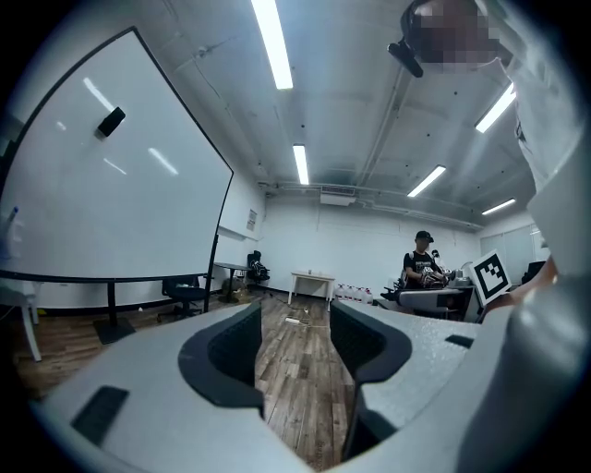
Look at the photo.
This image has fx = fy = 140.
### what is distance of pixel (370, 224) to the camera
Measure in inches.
~170.5 inches

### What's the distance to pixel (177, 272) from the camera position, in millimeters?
~688 millimeters

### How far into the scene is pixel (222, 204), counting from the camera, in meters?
~1.084 meters

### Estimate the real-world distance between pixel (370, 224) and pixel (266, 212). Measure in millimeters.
~3623 millimeters

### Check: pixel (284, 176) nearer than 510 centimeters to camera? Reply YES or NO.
YES

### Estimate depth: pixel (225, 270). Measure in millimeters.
~3230 millimeters

